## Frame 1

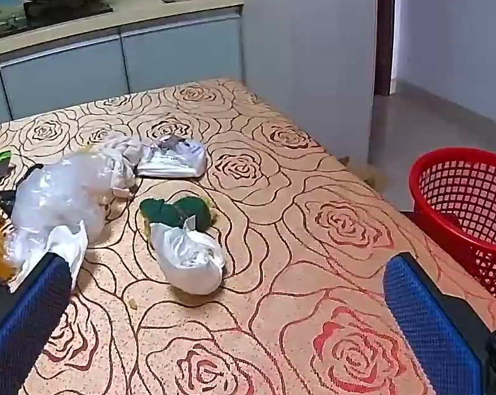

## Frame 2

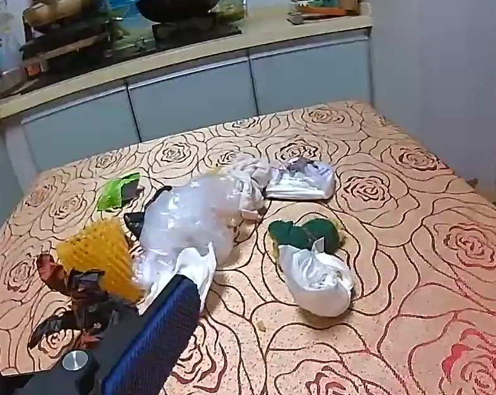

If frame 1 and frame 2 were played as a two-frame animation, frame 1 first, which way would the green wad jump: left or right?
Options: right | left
right
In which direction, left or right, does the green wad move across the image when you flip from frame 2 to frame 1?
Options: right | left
left
